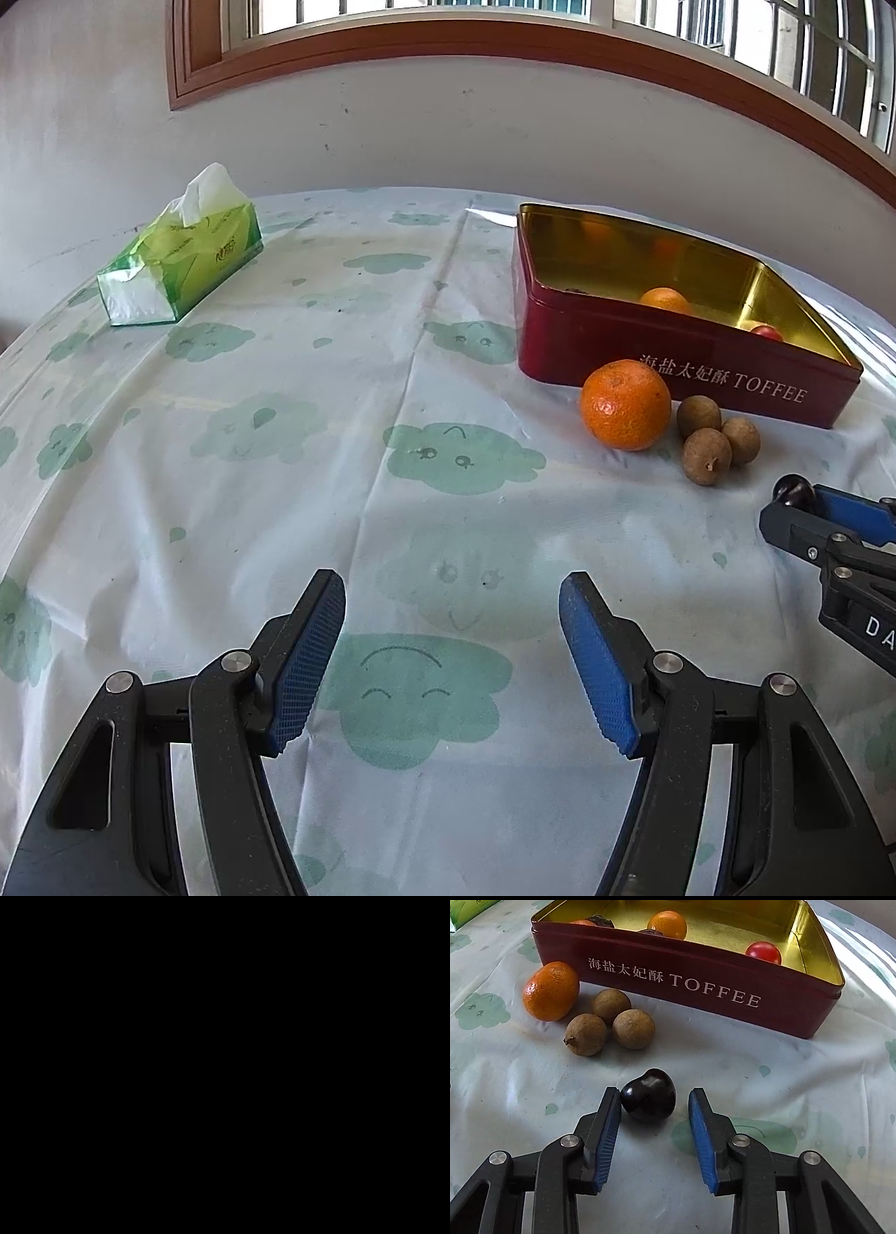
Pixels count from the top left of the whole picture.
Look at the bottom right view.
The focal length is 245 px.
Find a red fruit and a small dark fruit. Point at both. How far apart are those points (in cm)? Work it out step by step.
Red fruit: pixel (764, 953), depth ~ 17.6 cm
Small dark fruit: pixel (648, 1095), depth ~ 11.0 cm
Offset in the image plane ~ 13.0 cm
Depth offset = 17.6 - 11.0 = 6.6 cm
Distance = sqrt(offset in the image plane**2 + depth offset**2) = sqrt(13.0**2 + 6.6**2) = 14.6 cm
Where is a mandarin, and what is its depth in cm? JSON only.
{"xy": [550, 991], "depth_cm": 13.9}
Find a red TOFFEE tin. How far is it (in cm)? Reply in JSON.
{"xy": [695, 985], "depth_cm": 15.4}
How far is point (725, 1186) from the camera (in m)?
0.06
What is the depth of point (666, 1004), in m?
0.17
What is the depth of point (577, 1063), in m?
0.14
